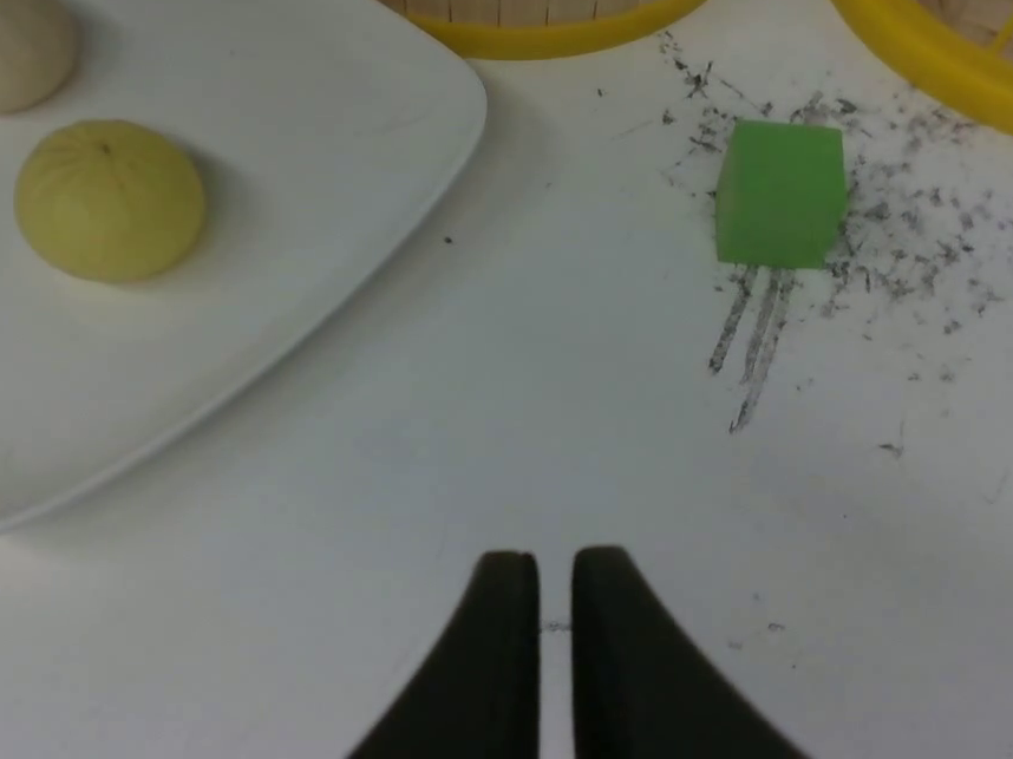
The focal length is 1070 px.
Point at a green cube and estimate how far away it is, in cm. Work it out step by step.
Pixel: (782, 188)
Edges: (775, 267), (787, 125)
Size in pixels = √((787 − 775)² + (267 − 125)²) = 143 px
Actual size ≈ 4.7 cm
Depth = focal length × actual size ÷ size in pixels = 1070 × 4.7 ÷ 143 = 35.2 cm
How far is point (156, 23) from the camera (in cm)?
40.8
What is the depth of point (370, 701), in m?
0.287
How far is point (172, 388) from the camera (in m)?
0.330
